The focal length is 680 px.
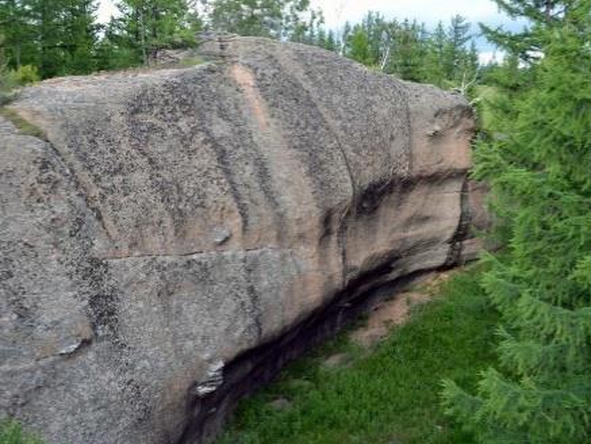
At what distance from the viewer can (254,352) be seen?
13908 millimetres

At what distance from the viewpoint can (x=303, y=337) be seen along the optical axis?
54.7 feet

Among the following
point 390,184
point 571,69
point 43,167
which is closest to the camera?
point 571,69

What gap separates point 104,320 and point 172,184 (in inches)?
115

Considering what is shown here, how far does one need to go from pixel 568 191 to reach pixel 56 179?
761 centimetres

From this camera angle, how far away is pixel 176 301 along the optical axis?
38.9 feet

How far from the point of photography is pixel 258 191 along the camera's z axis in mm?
13779

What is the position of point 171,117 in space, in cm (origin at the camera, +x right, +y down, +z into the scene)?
(-237, -199, 1292)

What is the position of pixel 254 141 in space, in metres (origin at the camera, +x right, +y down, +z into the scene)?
(-0.84, -1.66, 14.07)

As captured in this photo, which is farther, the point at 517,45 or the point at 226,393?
the point at 517,45

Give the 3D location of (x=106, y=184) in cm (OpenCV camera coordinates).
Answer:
(-323, -64, 1151)

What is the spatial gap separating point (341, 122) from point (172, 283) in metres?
6.09

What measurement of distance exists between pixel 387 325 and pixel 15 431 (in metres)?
12.3

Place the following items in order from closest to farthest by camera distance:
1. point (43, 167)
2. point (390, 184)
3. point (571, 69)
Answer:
point (571, 69) → point (43, 167) → point (390, 184)

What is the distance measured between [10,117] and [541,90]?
8.47 meters

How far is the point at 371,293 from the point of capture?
61.9 feet

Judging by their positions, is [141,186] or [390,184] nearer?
[141,186]

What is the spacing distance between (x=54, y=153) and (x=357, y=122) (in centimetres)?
757

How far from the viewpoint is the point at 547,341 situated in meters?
10.9

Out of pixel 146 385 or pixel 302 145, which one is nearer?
pixel 146 385

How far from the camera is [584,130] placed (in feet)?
28.4

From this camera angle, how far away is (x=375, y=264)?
17.7 metres

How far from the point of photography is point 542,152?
9165 millimetres
